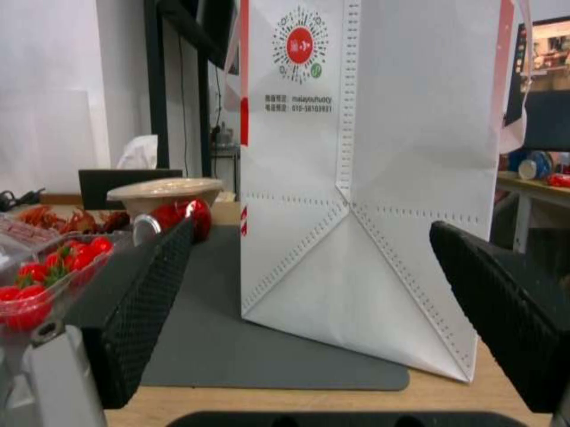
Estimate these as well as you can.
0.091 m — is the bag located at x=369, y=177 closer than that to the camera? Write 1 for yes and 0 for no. 0
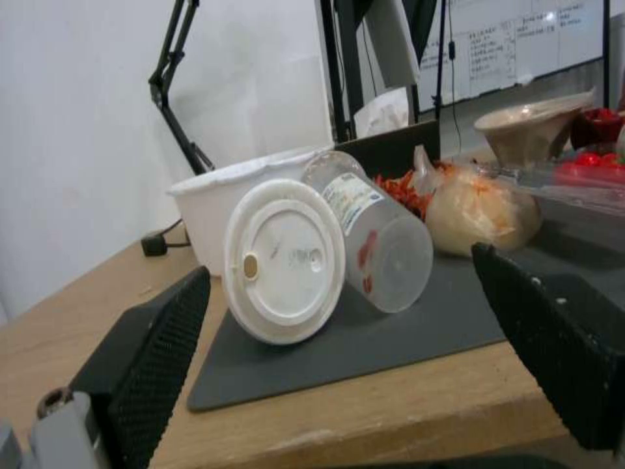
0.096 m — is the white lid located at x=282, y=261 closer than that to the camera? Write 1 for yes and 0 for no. 0
